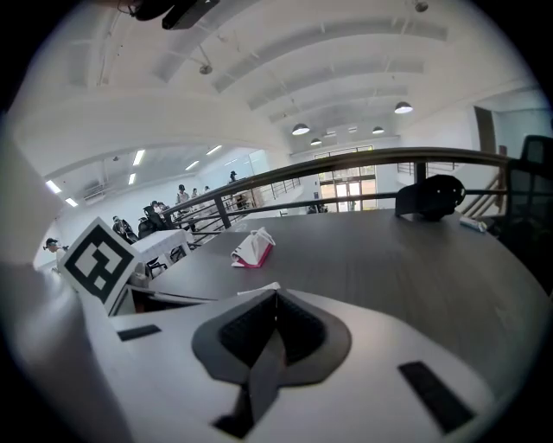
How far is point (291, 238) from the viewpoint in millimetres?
477

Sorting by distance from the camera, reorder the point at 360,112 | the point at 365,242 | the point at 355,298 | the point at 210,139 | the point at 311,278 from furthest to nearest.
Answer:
the point at 360,112 > the point at 210,139 > the point at 365,242 > the point at 311,278 > the point at 355,298

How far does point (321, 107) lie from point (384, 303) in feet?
18.938

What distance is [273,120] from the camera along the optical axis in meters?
4.458

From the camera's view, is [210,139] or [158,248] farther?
[210,139]

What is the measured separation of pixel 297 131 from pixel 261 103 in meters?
1.592

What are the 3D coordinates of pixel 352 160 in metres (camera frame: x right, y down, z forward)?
(0.372, -0.306, 0.557)

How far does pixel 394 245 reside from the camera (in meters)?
0.283

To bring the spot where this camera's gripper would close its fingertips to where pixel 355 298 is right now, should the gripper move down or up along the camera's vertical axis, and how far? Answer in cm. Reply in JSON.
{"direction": "down", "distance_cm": 8.5}

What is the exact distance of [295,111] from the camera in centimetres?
399.3

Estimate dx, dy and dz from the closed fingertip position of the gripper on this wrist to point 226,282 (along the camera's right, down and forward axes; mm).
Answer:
(-131, 110, 215)

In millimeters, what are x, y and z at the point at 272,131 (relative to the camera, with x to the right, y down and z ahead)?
(-211, -3754, 4714)

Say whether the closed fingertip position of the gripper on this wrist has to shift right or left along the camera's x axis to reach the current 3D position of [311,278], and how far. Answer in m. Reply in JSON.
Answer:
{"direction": "right", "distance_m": 0.083}

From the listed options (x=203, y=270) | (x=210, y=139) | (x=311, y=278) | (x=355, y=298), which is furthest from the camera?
(x=210, y=139)

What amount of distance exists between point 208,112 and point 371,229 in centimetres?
369.7

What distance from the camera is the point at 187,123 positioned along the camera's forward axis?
6.228 ft

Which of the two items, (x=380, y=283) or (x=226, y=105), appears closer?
(x=380, y=283)

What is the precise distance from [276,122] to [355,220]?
5747mm

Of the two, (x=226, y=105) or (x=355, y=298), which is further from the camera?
(x=226, y=105)

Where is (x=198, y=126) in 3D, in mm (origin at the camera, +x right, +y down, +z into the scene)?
(-1668, -2007, 2118)

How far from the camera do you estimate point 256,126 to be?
12.509 feet

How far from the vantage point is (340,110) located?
12.682 feet

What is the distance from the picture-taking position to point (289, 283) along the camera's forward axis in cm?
27.8

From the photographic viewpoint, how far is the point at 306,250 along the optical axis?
38.2cm

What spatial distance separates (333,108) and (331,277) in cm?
614.5

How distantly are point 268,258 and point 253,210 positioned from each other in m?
0.633

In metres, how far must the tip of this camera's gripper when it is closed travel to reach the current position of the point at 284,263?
0.252
